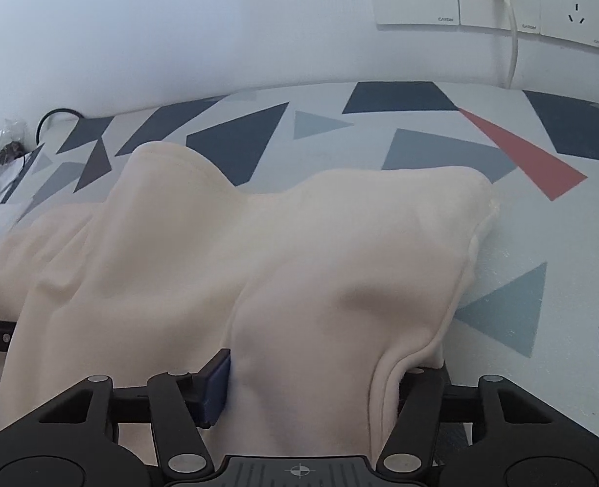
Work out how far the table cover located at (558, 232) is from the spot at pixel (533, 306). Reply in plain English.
I get 61 mm.
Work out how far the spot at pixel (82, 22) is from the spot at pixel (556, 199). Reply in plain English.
I get 555 mm.
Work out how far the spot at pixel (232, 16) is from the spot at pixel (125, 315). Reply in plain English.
I get 341 mm.
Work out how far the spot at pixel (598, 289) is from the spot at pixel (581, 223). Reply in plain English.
I get 50 mm.
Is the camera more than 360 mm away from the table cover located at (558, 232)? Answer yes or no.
No.
